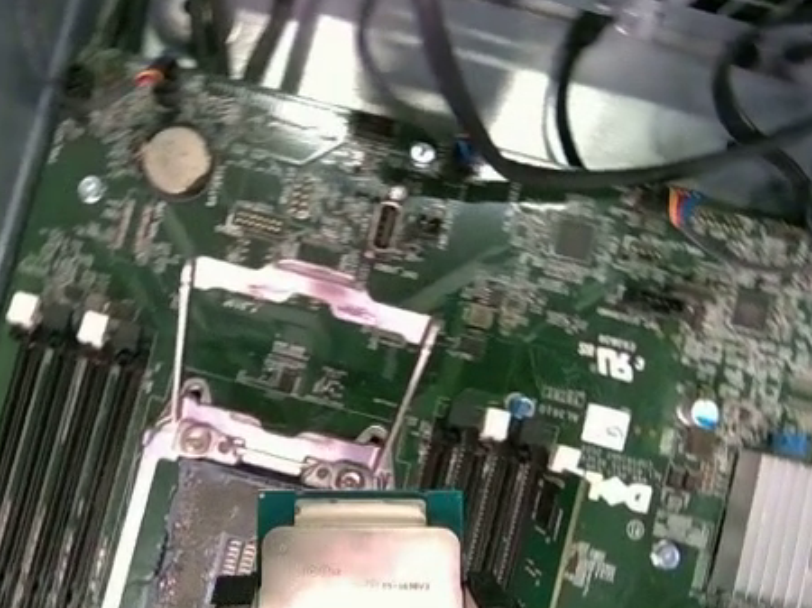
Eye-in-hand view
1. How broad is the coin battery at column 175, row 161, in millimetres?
20 mm
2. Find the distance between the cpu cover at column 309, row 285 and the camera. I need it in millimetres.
213 mm
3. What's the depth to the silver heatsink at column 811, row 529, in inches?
8.0 in
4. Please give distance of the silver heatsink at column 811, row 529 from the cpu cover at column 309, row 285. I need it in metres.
0.161 m
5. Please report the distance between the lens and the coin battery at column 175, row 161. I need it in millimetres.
212 mm
